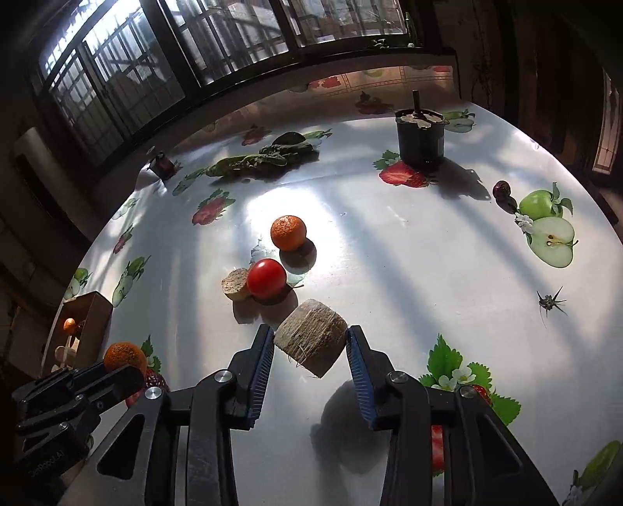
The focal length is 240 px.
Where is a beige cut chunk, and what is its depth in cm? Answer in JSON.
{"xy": [312, 334], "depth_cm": 10.2}
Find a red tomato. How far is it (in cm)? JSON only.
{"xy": [267, 274], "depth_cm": 17.7}
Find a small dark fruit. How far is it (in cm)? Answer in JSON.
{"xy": [502, 188], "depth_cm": 16.7}
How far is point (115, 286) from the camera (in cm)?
29.7
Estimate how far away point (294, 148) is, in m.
0.32
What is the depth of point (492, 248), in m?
0.15
